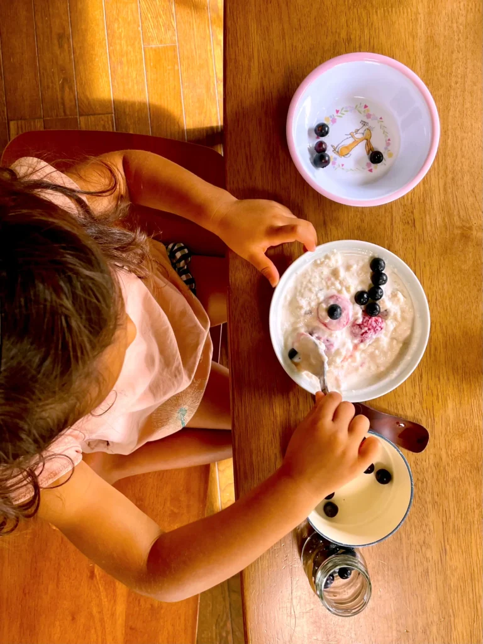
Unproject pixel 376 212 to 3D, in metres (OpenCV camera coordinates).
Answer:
(0.18, -0.14, 0.61)

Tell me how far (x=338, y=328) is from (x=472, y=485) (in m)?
0.26

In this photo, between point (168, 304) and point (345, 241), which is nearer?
point (345, 241)

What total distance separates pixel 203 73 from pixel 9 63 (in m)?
0.58

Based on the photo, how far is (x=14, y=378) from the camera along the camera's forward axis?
0.43 metres

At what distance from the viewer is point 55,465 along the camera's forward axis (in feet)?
1.94

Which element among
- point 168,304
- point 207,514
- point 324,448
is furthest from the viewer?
point 207,514

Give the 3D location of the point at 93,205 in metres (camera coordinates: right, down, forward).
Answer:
(-0.22, -0.17, 0.68)

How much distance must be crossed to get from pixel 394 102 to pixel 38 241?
49 cm

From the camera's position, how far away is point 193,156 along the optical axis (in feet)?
2.87

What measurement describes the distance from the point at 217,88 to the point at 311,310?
100cm

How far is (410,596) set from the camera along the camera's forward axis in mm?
582

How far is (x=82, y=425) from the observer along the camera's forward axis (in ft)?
2.14

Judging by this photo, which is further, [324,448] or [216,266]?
[216,266]

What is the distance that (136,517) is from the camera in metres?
0.64

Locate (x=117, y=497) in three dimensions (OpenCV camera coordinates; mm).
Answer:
(-173, 245, 654)

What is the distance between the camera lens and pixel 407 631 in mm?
583

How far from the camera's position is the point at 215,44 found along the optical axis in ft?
4.38

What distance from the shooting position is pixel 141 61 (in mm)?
1352

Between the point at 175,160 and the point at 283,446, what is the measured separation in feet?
1.84

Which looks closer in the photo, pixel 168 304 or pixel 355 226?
pixel 355 226

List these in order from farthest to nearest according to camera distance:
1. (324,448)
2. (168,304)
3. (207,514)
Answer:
(207,514) → (168,304) → (324,448)

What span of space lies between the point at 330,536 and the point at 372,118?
1.80 feet
